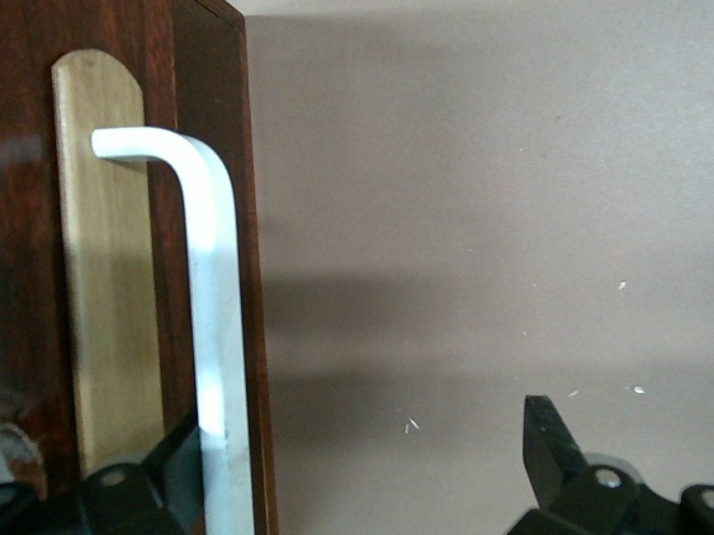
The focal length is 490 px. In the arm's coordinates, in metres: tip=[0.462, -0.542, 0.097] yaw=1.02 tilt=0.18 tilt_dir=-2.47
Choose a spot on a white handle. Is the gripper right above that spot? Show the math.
White handle: at (201, 173)
Where the gripper would land: (424, 343)
Error right in the image ~ -0.033 m
Error up in the image ~ 0.080 m
Image right, in the arm's axes = (cos(yaw), sin(yaw)) = (cos(1.02), sin(1.02)) = (0.523, 0.852)
Image up, in the arm's axes = (-sin(yaw), cos(yaw)) = (-0.852, 0.523)
Move = error right * image right + error up * image up = -0.033 * (0.523, 0.852) + 0.080 * (-0.852, 0.523) = (-0.085, 0.014) m
New position = tip + move = (0.462, -0.542) + (-0.085, 0.014) = (0.377, -0.528) m
Distance to move = sqrt((-0.085)**2 + 0.014**2) = 0.086 m
Lined up (within 0.02 m)? 0.086 >= 0.02, so no
